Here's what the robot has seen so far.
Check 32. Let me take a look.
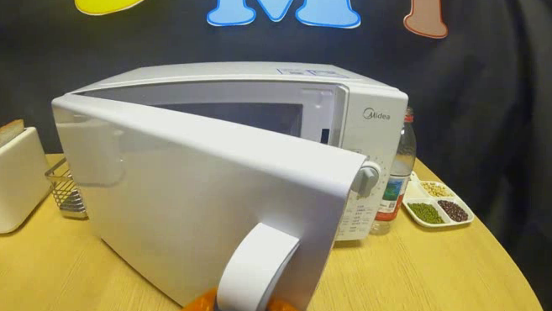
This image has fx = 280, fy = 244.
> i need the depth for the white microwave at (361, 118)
roughly 273 mm
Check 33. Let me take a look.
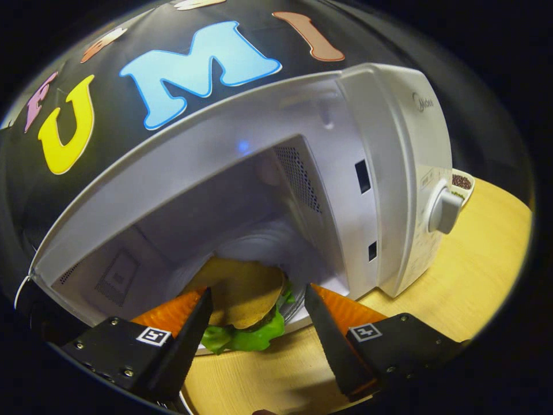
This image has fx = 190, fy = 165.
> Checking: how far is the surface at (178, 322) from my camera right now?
roughly 79 mm
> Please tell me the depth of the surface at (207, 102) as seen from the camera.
roughly 328 mm
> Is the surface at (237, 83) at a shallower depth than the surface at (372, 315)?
no
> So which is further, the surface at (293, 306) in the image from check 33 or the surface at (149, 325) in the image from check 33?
the surface at (293, 306) in the image from check 33
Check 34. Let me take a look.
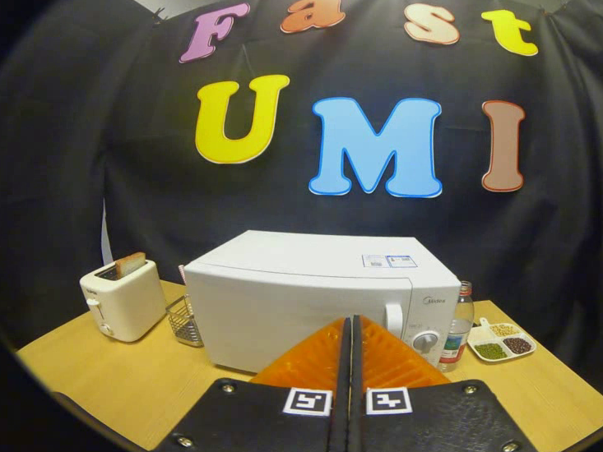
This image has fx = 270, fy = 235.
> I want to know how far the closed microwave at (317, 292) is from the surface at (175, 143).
roughly 726 mm
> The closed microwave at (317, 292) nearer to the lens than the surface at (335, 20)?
yes
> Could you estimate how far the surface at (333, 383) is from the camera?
roughly 84 mm
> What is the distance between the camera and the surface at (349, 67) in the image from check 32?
roughly 599 mm
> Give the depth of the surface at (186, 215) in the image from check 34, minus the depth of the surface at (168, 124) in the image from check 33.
468 mm
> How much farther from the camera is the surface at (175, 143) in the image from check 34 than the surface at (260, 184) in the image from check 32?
648 mm
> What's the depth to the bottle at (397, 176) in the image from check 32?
roughly 353 mm
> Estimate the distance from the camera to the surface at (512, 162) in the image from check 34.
roughly 539 mm
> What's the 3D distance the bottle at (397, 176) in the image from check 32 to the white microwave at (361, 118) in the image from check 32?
roughly 135 mm
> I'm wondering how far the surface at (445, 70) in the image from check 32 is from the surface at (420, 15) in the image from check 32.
roughly 174 mm
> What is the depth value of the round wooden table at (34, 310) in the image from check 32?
roughly 187 mm
